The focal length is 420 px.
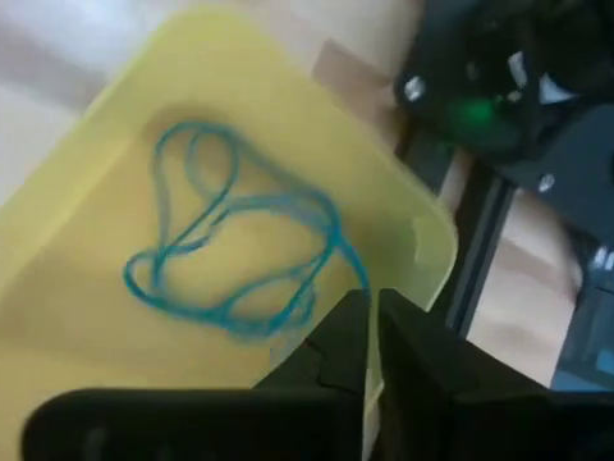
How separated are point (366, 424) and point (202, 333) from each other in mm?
108

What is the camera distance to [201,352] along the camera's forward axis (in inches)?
7.52

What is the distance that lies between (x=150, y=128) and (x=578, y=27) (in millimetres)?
177

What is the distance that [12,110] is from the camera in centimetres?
16.0

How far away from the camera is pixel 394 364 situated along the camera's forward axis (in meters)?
0.087

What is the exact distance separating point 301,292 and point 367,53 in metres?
0.128

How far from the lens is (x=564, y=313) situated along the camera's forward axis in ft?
0.961

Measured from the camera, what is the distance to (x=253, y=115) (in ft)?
0.573

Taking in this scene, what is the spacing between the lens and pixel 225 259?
192mm

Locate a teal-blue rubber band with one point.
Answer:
[229,250]

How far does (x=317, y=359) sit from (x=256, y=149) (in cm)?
13.8

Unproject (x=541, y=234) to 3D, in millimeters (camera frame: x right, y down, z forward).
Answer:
(162, 3, 276)

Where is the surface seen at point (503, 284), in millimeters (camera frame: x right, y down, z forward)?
(129, 36, 265)

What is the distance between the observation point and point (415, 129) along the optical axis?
0.214 m

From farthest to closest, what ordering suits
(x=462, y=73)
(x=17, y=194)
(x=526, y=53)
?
(x=462, y=73)
(x=526, y=53)
(x=17, y=194)

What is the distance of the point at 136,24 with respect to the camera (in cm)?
17.4

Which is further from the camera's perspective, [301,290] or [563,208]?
[563,208]

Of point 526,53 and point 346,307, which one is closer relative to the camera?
point 346,307
